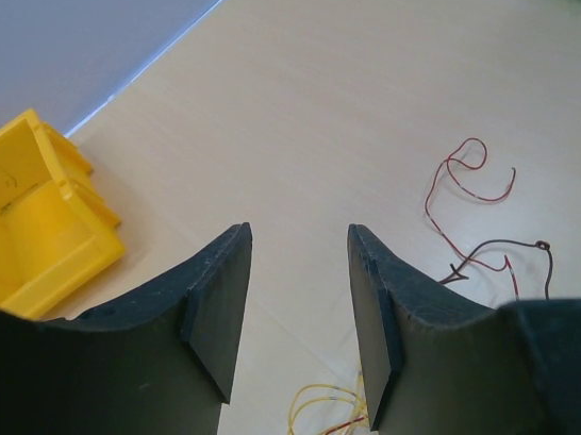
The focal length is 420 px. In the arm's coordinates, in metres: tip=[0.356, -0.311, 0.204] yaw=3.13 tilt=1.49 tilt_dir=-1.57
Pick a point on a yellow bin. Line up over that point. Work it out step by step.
Yellow bin: pixel (43, 228)
Spot straight below the gripper: (368, 350)
Gap right in the picture ≈ -0.327 m
Gap up in the picture ≈ 0.137 m
Picture right, in the arm's axes = (cos(yaw), sin(yaw)) = (cos(3.13), sin(3.13)) = (-1.000, 0.012)
Picture up, in the arm's axes = (-sin(yaw), cos(yaw)) = (-0.012, -1.000)
Move = gap right * picture right + gap up * picture up = -0.327 * (-1.000, 0.012) + 0.137 * (-0.012, -1.000) = (0.325, -0.141) m
Target = tip + move = (0.356, -0.311) + (0.325, -0.141) = (0.681, -0.452) m
Length of the move = sqrt(0.325^2 + (-0.141)^2) = 0.354 m
Lined up before moving (within 0.02 m)? 0.354 >= 0.02, so no
